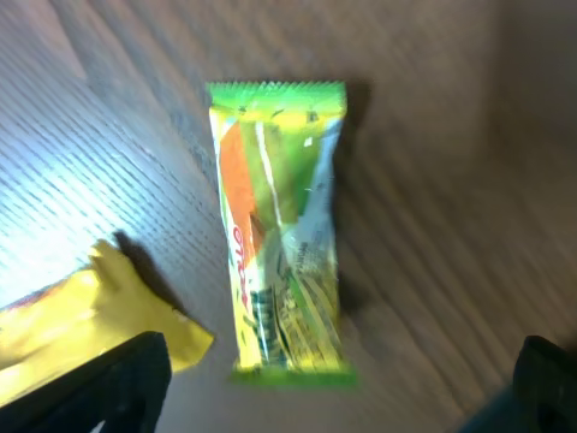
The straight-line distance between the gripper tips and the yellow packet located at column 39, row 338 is 0.12m.
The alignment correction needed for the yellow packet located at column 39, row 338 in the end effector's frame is 0.11m to the left and 0.03m down.
